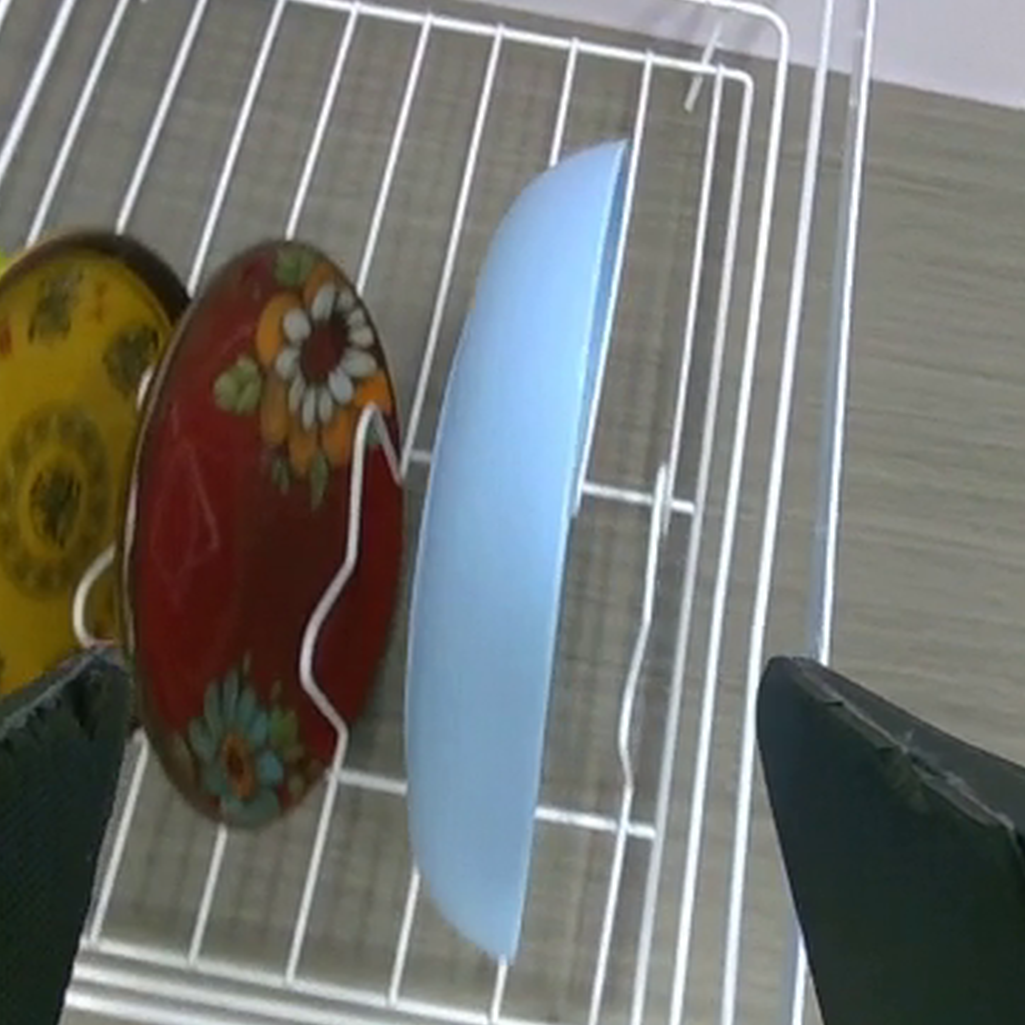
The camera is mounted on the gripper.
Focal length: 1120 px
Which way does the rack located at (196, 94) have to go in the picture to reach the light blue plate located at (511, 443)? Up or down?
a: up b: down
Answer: b
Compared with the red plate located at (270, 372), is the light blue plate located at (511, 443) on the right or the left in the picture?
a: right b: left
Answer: a
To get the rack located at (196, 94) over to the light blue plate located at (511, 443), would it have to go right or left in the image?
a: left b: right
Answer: b
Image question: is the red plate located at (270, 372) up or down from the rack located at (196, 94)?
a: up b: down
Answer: b
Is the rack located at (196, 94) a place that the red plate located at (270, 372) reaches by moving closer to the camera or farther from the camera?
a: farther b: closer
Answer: a
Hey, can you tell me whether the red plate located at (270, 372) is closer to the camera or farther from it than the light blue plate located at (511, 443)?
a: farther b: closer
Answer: a
